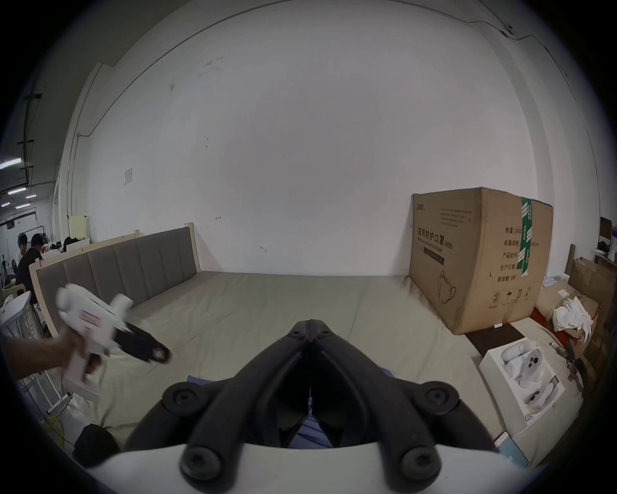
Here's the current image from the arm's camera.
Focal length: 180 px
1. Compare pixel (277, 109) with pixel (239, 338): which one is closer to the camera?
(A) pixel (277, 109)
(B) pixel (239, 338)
(B)
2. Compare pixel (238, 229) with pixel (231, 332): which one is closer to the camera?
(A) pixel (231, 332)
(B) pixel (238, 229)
(A)
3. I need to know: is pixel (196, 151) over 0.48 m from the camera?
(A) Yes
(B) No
(A)
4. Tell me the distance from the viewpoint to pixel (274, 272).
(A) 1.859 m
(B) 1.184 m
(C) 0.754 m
(B)
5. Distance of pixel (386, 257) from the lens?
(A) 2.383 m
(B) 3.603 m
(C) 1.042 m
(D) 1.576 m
(C)
